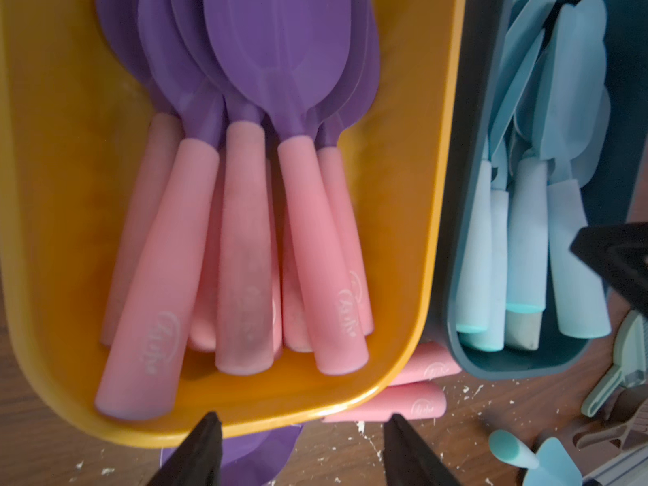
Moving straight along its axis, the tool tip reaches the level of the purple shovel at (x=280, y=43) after 85 mm.
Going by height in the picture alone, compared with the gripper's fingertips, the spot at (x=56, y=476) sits lower.
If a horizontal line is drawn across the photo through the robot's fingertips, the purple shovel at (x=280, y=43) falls above it.
